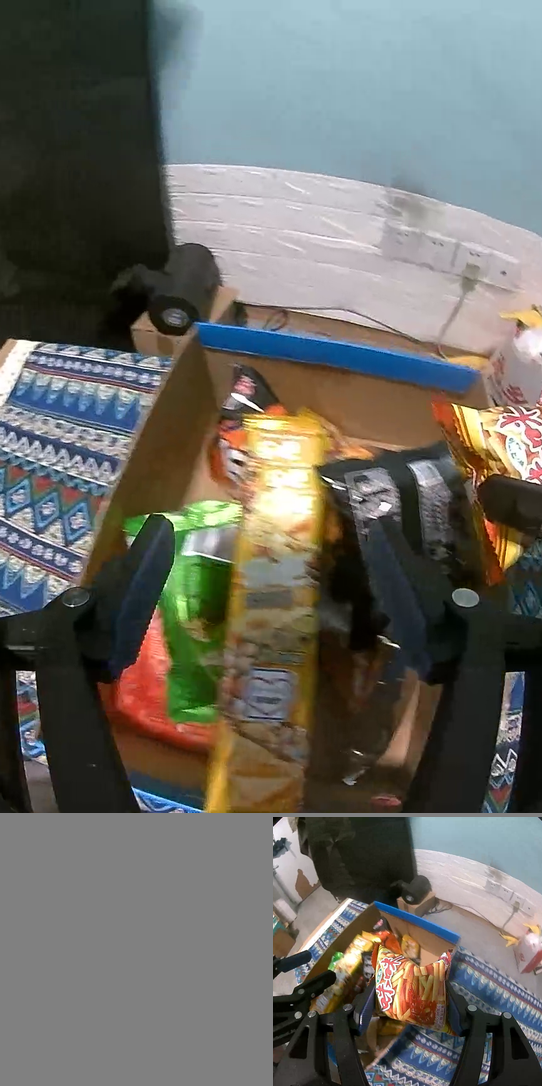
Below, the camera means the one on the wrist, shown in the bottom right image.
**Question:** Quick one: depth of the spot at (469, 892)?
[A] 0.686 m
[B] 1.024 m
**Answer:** A

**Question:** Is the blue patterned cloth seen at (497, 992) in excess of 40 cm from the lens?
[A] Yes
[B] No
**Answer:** B

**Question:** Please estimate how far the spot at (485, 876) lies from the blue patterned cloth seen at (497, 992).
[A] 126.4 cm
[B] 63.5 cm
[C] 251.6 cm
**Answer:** B

